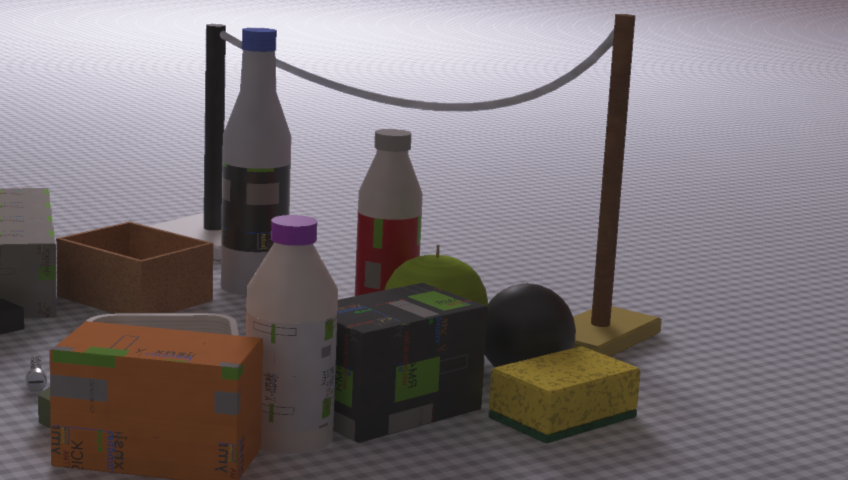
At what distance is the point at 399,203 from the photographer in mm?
1248

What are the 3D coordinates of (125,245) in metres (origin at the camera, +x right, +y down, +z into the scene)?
(-0.268, 0.005, 1.385)

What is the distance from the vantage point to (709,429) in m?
1.10

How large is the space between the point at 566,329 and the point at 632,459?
0.14 metres

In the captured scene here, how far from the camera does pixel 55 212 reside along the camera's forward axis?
161.7cm

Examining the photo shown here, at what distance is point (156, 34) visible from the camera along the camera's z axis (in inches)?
118.32

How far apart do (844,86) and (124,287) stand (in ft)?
5.98

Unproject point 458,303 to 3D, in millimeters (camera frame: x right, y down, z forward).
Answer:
(25, 45, 1102)

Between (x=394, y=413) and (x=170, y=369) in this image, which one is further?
(x=394, y=413)

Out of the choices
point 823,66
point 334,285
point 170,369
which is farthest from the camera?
point 823,66

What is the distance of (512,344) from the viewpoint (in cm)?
114.8

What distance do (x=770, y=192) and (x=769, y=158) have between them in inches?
8.63

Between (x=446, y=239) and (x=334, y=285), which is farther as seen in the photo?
(x=446, y=239)

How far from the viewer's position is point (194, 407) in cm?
95.9

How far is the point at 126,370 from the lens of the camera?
0.96 meters

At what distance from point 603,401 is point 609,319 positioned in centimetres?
19.5

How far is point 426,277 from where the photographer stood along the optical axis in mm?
1199
